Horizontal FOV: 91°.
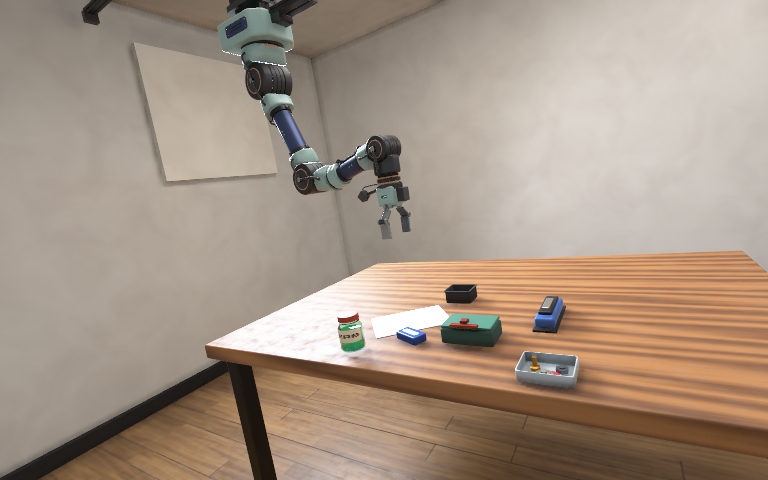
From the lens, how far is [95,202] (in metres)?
2.270

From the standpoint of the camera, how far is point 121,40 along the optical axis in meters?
2.446

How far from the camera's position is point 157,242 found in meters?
2.553

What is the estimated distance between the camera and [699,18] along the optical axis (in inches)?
92.84

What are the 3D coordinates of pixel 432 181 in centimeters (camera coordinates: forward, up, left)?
(351.0, 54.0, -44.8)

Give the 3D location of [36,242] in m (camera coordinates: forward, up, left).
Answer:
(2.033, -0.013, 1.858)

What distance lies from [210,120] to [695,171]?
3.426 meters

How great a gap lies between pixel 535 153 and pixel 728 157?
3.820ft

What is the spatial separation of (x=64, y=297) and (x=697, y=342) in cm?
277.8

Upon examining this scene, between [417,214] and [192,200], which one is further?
[417,214]

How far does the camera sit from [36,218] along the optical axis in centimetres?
203.9

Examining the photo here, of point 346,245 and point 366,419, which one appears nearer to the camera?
point 366,419

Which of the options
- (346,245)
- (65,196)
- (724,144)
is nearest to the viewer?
(65,196)

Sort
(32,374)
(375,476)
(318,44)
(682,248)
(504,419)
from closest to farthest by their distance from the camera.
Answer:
(375,476), (504,419), (32,374), (682,248), (318,44)

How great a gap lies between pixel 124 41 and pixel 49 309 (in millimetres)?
1713

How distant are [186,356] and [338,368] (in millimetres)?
2157

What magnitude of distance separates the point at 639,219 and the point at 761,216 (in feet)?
2.092

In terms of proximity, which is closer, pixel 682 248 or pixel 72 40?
pixel 72 40

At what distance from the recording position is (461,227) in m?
3.453

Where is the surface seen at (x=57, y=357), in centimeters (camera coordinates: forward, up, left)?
(207.6, -64.1, 178.2)

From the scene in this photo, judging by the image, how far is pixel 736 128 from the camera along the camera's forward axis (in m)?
2.371

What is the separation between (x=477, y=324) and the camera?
95.5cm

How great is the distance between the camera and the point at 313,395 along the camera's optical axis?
2.321m
